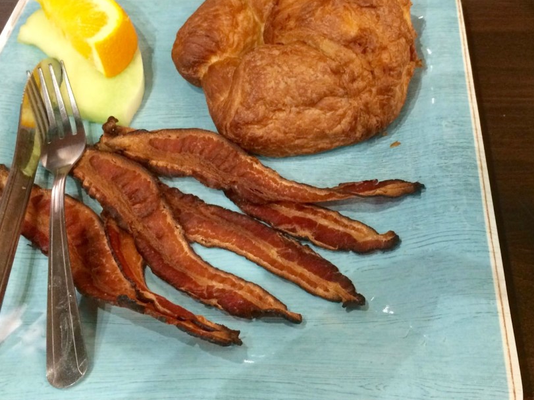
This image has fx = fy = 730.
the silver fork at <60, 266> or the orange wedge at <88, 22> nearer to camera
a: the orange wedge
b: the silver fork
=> b: the silver fork
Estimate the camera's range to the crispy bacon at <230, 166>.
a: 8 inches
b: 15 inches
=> b: 15 inches
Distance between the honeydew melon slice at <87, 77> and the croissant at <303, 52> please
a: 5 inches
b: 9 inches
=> a: 5 inches
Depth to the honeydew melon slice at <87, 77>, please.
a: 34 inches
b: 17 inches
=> b: 17 inches
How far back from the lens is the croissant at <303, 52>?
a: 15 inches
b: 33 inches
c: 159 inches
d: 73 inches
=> a: 15 inches
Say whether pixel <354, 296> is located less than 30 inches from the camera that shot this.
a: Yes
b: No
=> a: Yes
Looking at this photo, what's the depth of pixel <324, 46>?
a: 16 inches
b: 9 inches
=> a: 16 inches
